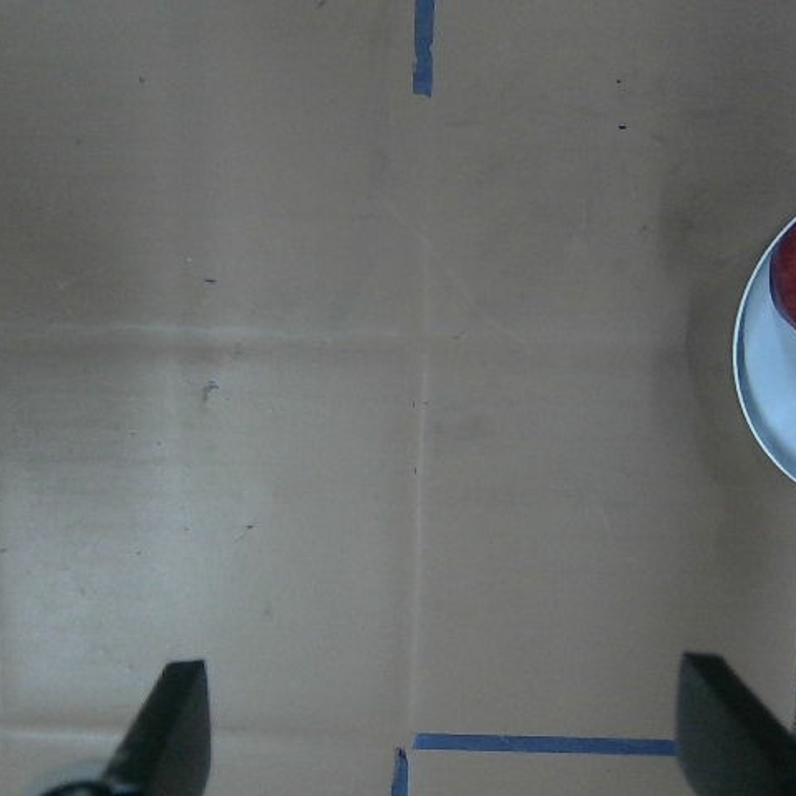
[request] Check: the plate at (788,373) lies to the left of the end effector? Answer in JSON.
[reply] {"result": false}
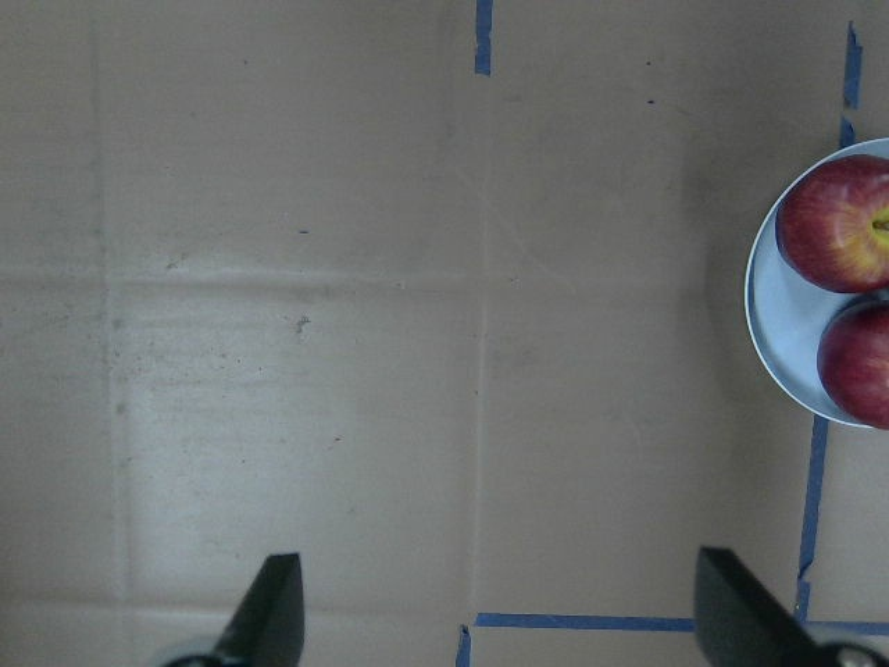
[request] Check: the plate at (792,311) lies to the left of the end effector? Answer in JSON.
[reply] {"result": false}
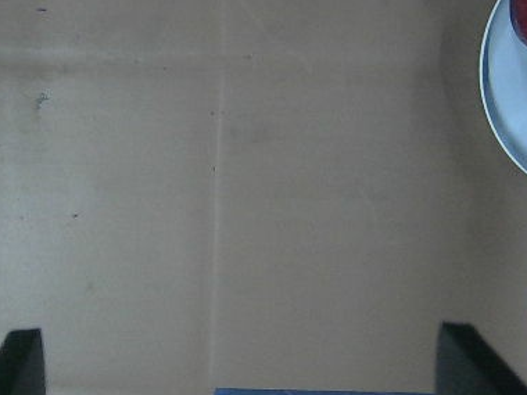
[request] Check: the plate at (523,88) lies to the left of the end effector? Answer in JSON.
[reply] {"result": false}
